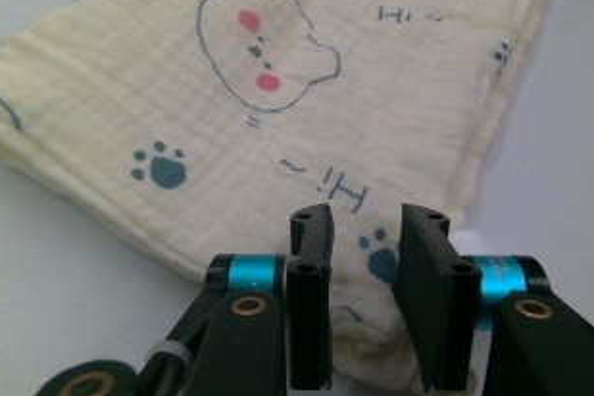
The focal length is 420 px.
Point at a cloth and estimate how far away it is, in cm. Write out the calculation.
Location: (204, 110)
Edges: (15, 35), (472, 192)
Size in pixels = √((472 − 15)² + (192 − 35)²) = 483 px
Physical size ≈ 14.6 cm
Distance = focal length × physical size / size in pixels = 420 × 14.6 / 483 = 12.7 cm
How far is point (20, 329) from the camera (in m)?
0.10
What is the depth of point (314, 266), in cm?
7.4
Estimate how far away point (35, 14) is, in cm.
16.2
